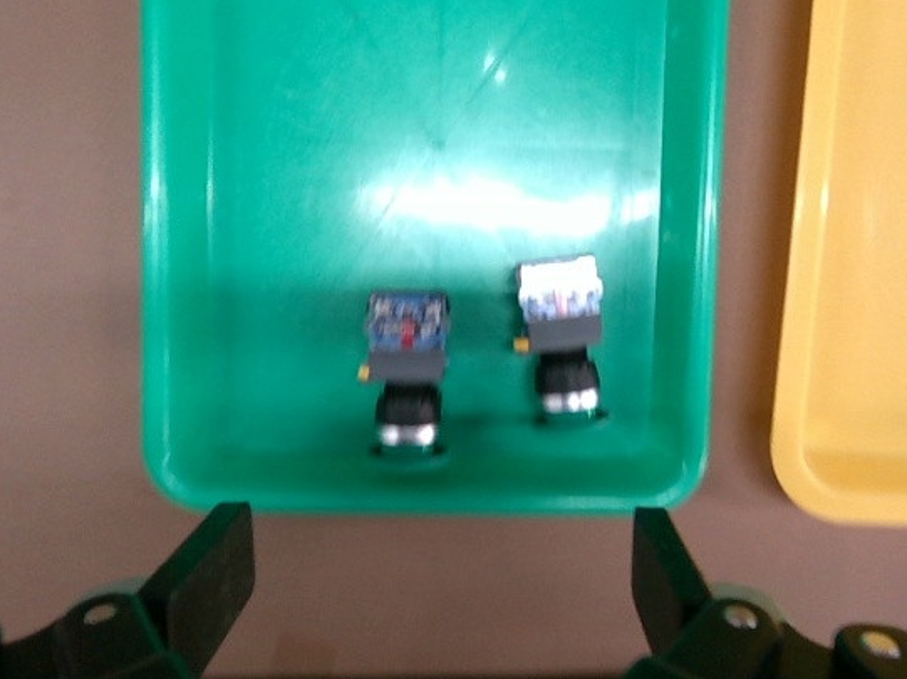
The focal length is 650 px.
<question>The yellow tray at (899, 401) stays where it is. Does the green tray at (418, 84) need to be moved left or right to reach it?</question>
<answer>right</answer>
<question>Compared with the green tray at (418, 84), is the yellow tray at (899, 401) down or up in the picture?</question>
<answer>down</answer>
